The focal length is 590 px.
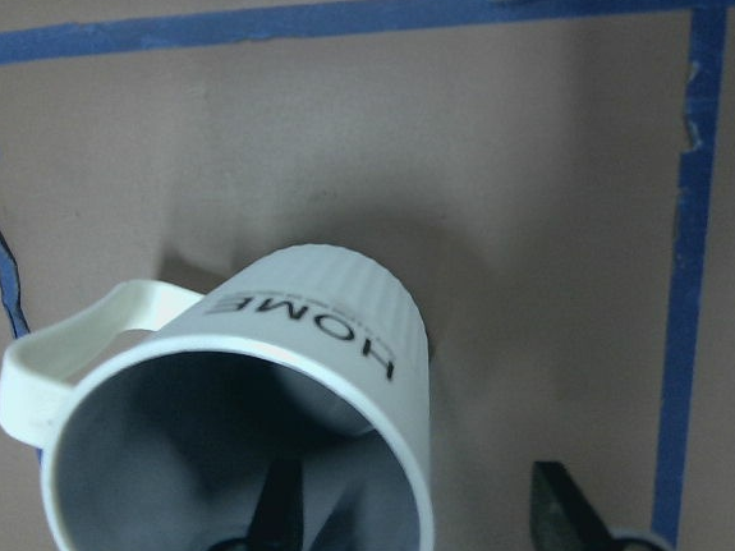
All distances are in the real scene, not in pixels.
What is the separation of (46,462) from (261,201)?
0.105 metres

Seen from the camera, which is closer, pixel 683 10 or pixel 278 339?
pixel 278 339

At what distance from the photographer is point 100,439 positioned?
0.470ft

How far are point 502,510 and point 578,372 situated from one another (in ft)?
0.206

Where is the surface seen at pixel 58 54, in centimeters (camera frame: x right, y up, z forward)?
(-10.3, 7.4, 19.7)

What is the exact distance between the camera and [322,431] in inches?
8.63

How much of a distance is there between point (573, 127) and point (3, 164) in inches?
7.68

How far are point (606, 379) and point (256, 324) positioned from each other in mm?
135

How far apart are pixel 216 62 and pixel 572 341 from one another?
151 mm

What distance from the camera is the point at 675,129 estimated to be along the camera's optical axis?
0.180 m

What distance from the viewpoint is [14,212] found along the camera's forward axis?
0.704 feet

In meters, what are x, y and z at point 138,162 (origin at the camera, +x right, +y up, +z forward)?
(-0.079, 0.039, 0.204)

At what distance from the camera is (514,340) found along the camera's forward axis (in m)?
0.205

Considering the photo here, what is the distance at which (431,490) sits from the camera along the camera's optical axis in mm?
226

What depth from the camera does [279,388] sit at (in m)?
0.216

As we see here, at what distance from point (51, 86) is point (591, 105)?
0.177 m

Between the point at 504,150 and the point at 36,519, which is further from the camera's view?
the point at 36,519

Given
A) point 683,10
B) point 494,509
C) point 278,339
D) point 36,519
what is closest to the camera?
point 278,339

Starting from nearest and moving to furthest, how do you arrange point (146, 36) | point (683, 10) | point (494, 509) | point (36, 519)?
point (683, 10)
point (146, 36)
point (494, 509)
point (36, 519)

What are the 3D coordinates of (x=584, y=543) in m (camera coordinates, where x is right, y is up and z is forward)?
(0.042, -0.052, 0.115)

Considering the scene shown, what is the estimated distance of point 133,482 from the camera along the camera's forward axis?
0.507ft

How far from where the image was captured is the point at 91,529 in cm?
13.8

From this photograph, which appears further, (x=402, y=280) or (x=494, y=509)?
(x=494, y=509)
